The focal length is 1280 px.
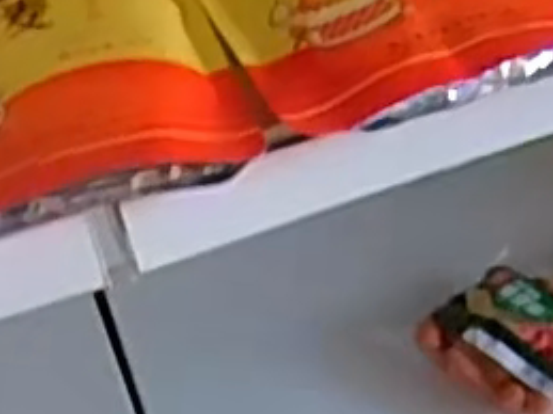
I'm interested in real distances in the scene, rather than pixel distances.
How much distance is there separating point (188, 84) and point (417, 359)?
0.339 meters

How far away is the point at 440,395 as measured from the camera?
0.736m

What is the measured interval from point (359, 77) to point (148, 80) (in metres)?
0.075

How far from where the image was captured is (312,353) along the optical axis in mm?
762

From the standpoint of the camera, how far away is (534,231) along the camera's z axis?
80.5cm

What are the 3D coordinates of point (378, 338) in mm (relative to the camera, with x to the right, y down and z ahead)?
(62, 78, 767)

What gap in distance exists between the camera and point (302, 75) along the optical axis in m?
0.456

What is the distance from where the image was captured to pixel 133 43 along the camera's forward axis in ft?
1.584

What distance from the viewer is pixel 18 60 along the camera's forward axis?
1.564ft

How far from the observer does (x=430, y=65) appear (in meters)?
0.450

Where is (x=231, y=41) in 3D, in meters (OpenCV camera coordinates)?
(-0.017, -0.063, 0.485)

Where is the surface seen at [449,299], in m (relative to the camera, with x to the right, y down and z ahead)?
(0.107, 0.057, 0.787)

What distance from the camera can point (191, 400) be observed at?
0.761m

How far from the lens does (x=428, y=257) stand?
788mm
